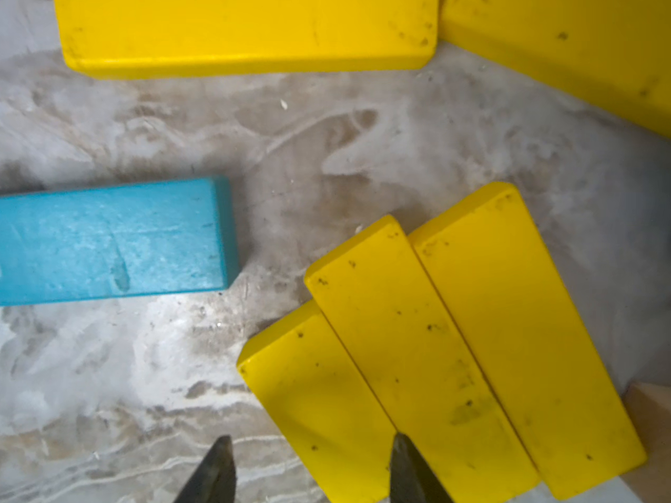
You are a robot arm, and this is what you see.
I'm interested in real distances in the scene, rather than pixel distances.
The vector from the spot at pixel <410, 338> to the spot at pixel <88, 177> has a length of 0.106 m.
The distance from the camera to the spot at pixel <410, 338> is 0.101 m.
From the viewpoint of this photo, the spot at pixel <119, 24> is 0.081 m away.
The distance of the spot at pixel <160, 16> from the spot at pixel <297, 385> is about 0.096 m.
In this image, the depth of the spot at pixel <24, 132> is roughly 0.100 m.
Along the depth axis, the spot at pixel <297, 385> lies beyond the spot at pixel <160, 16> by 0.021 m.
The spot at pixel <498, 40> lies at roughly 0.087 m from the camera.
